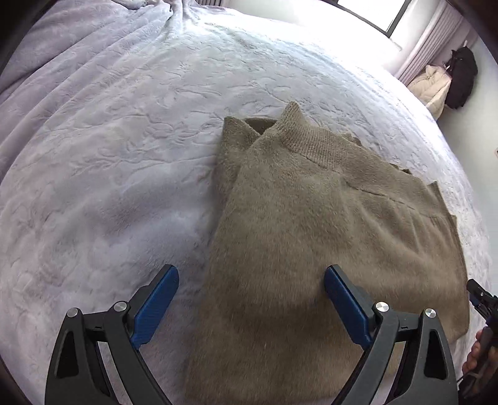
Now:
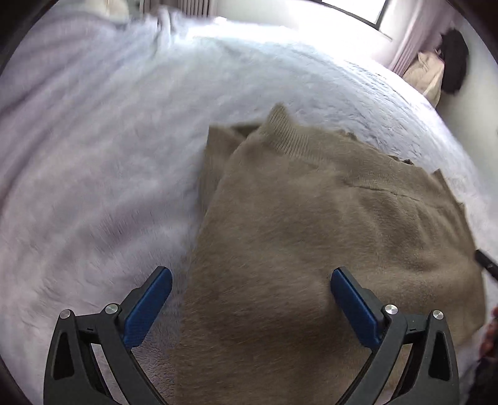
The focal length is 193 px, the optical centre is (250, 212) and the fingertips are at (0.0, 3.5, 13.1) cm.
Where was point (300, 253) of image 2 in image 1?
[313, 246]
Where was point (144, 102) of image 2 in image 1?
[157, 84]
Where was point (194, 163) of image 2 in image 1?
[209, 151]
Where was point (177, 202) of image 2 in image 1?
[190, 188]
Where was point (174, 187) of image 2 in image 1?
[187, 173]
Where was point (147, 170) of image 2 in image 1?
[160, 154]
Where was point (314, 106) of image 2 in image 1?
[324, 108]
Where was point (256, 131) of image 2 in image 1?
[272, 127]
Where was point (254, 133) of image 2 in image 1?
[270, 129]
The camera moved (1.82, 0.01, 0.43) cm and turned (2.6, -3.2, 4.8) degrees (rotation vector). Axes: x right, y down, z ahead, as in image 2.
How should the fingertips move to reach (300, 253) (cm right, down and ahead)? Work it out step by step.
Match in image 1: (313, 246)
Lens distortion: small
Corrected for the turn = (313, 246) rotated by (-2.6, 3.2, -4.8) degrees = (329, 250)
Shift in x = 329 - 300 = 29 px
Pixels from centre = 329 - 250 = 79 px
Depth = (focal length · move right - pixels from centre · move ahead) / shift = (193 · 1.82 - 79 · 0.43) / 29 = (351.26 - 33.97) / 29 = 317.29 / 29 = 10.9 cm
Right of the camera = (x - centre x) · depth / focal length = (300 - 250) · 10.9 / 193 = 2.8 cm
Down from the camera = (y - centre y) · depth / focal length = (253 - 212) · 10.9 / 193 = 2.3 cm
Offset = (right, down, depth) - fingertips = (2.8, 2.3, 10.9) - (0.0, 3.5, 13.1) = (2.8, -1.2, -2.2) cm
Between the fingers? maybe
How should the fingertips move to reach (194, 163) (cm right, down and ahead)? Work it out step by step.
Match in image 1: (209, 151)
Lens distortion: small
Corrected for the turn = (209, 151) rotated by (-2.6, 3.2, -4.8) degrees = (216, 164)
Shift in x = 216 - 194 = 22 px
Pixels from centre = 216 - 250 = -34 px
Depth = (focal length · move right - pixels from centre · move ahead) / shift = (193 · 1.82 - (-34) · 0.43) / 22 = (351.26 - (-14.62)) / 22 = 365.88 / 22 = 16.6 cm
Right of the camera ≈ -5.0 cm
Down from the camera ≈ -4.5 cm
Offset = (right, down, depth) - fingertips = (-5.0, -4.5, 16.6) - (0.0, 3.5, 13.1) = (-5.0, -8.0, 3.5) cm
Between the fingers? no
